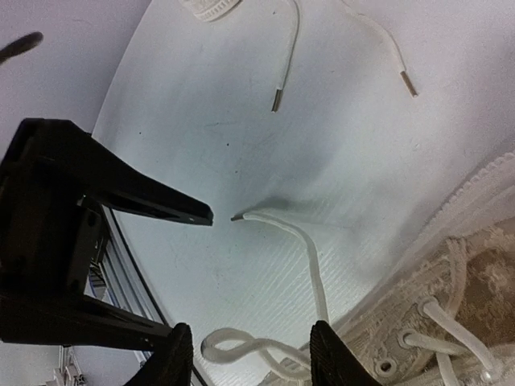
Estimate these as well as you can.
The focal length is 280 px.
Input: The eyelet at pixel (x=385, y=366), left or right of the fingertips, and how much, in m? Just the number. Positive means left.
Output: -0.054
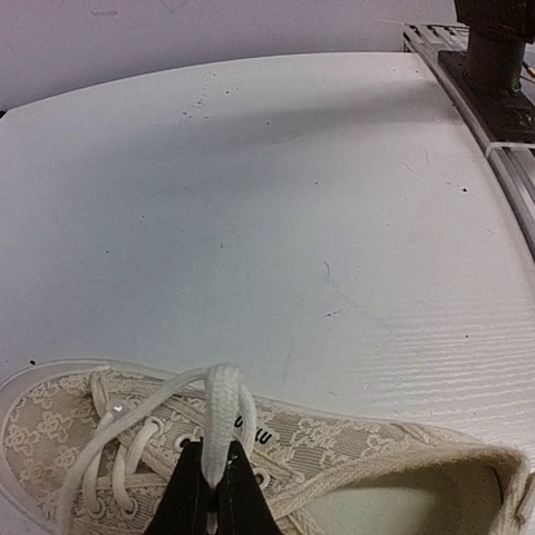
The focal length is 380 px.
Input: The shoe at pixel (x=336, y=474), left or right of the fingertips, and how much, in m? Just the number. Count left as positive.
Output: -0.037
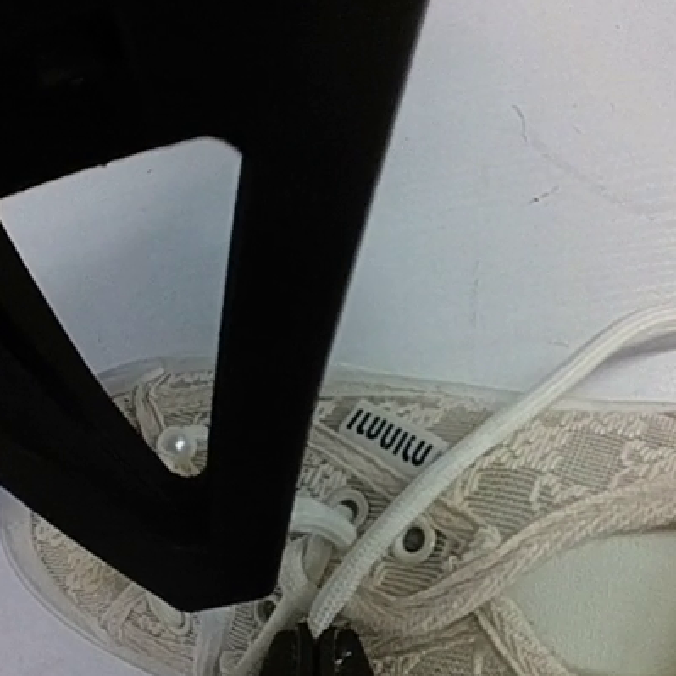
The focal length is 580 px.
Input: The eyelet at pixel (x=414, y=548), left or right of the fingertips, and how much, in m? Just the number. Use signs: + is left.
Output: -0.015
